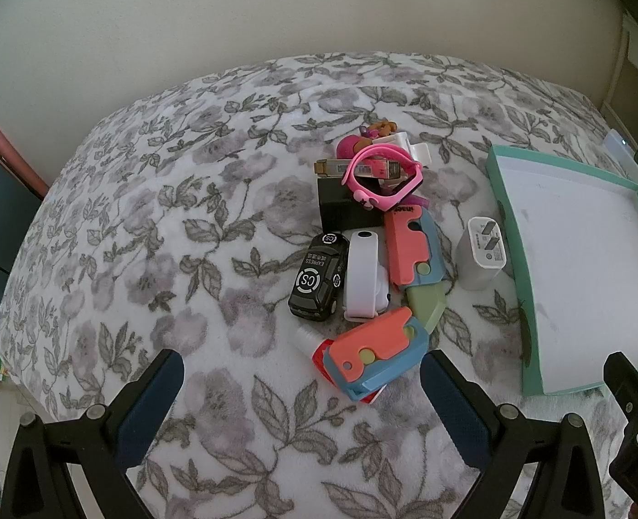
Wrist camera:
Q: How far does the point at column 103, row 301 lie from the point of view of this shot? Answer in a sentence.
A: Relative to the camera, the point at column 103, row 301 sits at a depth of 9.8 inches.
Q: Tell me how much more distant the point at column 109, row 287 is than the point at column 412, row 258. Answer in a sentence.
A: The point at column 109, row 287 sits deeper in the scene than the point at column 412, row 258, by 2.3 inches.
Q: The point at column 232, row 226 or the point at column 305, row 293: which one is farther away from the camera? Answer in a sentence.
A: Of the two, the point at column 232, row 226 and the point at column 305, row 293, the farther is the point at column 232, row 226.
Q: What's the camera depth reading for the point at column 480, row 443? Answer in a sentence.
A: In camera coordinates, the point at column 480, row 443 has a depth of 2.3 inches.
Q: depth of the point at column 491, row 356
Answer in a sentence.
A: The picture puts the point at column 491, row 356 at a depth of 6.7 inches.
